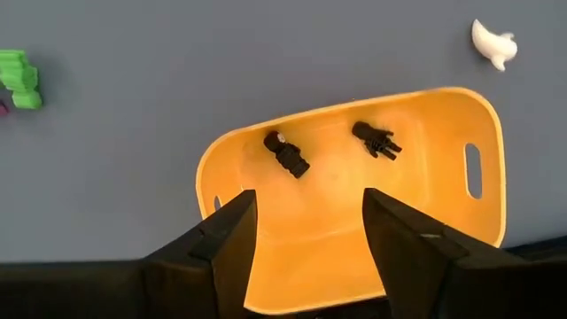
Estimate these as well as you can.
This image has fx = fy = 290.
gripper aim correction toward the orange plastic tray located at (314, 268)	right by 0.9 cm; down by 7.5 cm
remaining fingertip advance to the orange plastic tray located at (314, 268)	5.3 cm
